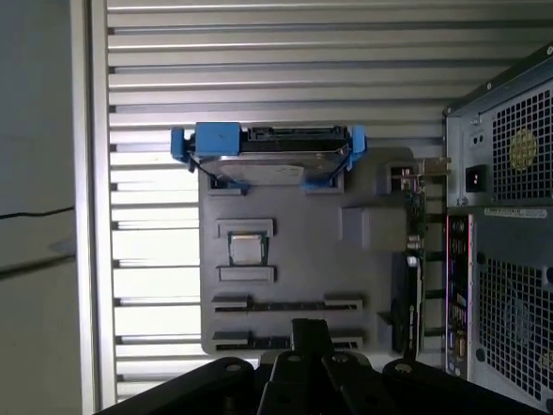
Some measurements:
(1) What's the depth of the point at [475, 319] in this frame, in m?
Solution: 0.313 meters
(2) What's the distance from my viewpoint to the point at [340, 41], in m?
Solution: 0.381 meters
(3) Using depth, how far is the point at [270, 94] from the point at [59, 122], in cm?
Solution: 105.0 centimeters
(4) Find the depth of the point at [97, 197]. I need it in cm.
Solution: 38.1 centimeters
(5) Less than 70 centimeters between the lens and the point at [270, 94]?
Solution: yes
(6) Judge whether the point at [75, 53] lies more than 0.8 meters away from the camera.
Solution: no
